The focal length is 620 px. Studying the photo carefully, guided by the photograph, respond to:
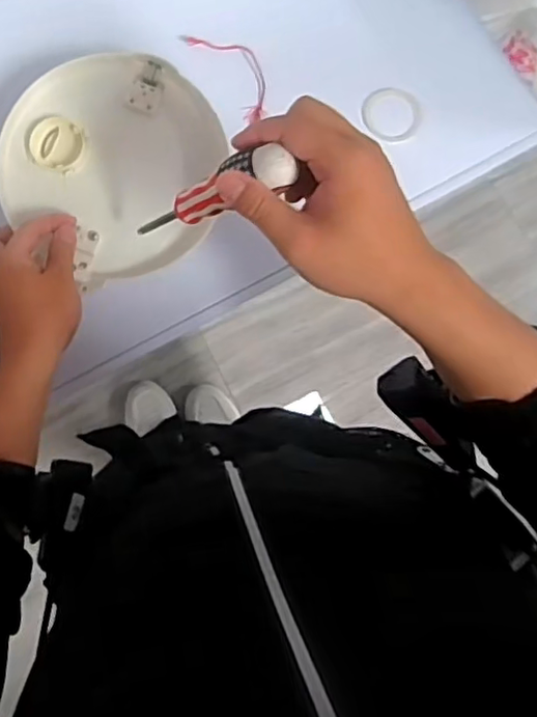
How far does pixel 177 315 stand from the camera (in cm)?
58.5

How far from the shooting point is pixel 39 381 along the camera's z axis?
1.511 ft

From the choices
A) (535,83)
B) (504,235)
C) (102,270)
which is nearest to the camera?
(102,270)

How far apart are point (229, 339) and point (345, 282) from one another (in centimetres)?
115.8

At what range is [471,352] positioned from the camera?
0.39 m

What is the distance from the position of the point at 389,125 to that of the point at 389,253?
0.32 meters

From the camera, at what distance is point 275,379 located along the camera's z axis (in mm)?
1542

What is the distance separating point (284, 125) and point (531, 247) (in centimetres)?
140.5

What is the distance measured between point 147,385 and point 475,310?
1.15 metres

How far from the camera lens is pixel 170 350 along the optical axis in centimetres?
149.4

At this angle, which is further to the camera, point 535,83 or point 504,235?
point 504,235

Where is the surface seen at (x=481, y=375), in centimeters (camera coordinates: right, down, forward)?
(11.3, 0.1, 39.3)

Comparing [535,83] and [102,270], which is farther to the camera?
[535,83]

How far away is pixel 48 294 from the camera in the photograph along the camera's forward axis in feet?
1.51

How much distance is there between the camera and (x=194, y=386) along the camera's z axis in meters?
1.53

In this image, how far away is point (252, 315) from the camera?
1497mm

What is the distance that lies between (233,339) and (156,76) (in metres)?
1.01

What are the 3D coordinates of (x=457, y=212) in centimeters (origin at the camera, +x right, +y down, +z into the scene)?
(50.0, -41.0, 176.1)

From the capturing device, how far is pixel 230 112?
23.28 inches

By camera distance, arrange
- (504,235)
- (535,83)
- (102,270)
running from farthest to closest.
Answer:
(504,235) > (535,83) > (102,270)

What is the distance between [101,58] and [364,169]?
0.32 metres

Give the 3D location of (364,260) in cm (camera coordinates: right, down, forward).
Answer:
(5.1, -5.7, 35.9)
